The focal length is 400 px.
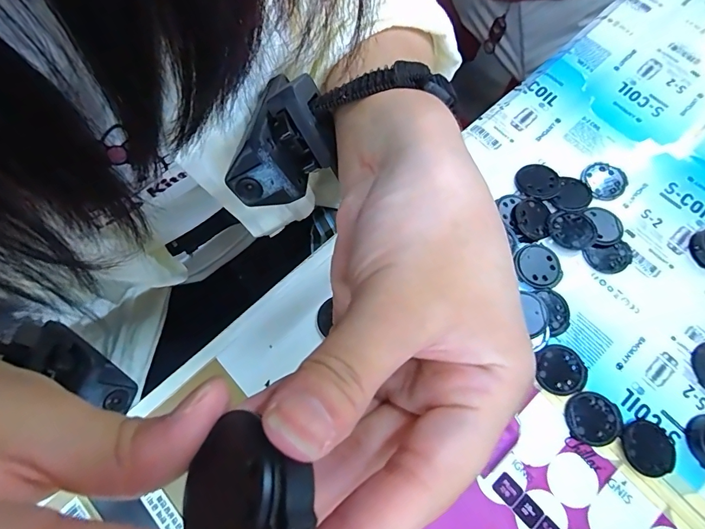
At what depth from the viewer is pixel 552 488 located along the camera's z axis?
0.232 meters

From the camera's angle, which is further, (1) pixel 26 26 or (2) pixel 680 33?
(2) pixel 680 33

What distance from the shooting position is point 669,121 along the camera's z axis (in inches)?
12.53

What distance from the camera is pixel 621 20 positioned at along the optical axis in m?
0.346

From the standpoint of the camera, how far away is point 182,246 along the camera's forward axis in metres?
0.283

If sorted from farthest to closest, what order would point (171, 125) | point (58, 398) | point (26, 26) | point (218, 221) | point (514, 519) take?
point (218, 221)
point (514, 519)
point (171, 125)
point (26, 26)
point (58, 398)

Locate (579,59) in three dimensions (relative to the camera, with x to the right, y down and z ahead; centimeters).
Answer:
(18.3, -16.7, 33.5)

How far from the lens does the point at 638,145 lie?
308 mm

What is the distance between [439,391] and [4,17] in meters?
0.171

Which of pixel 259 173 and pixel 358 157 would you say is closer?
pixel 358 157

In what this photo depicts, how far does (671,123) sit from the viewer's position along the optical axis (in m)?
0.317

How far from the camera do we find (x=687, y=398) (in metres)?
0.251

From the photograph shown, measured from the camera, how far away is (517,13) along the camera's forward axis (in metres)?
0.626

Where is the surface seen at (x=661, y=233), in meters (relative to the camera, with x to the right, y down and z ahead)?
(0.212, -0.022, 0.287)

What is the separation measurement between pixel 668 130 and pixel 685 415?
0.207m

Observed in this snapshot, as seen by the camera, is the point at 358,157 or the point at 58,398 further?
the point at 358,157

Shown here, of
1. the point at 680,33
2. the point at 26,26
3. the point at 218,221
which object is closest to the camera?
the point at 26,26

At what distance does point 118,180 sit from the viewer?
6.79 inches

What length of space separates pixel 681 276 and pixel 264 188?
28.1 centimetres

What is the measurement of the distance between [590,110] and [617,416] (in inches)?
8.68

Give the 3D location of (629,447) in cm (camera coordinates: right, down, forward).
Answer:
(15.9, 10.6, 24.0)

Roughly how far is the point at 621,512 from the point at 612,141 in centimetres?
24.7
